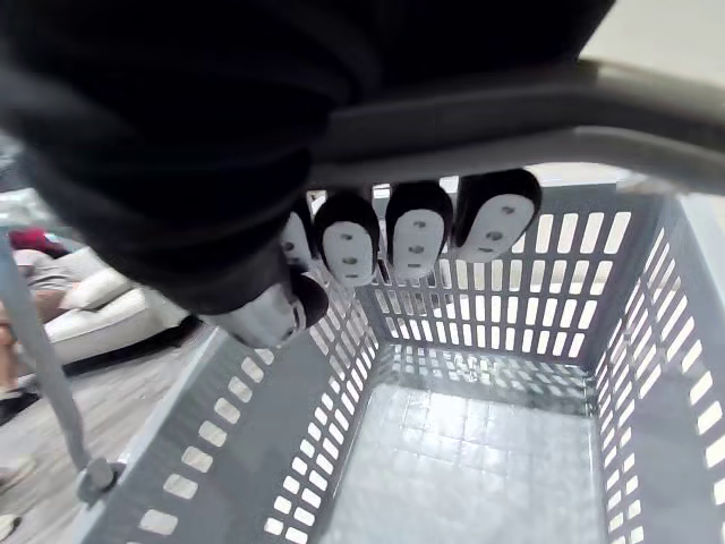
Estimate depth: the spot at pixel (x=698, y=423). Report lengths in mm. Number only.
150
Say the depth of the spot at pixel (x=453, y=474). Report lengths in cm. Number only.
29.0
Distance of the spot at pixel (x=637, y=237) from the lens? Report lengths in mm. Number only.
219
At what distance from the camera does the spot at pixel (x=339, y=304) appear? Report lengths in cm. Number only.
32.3
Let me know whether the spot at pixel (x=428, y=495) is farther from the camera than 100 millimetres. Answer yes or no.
Yes
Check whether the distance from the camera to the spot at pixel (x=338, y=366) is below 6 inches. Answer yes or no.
No
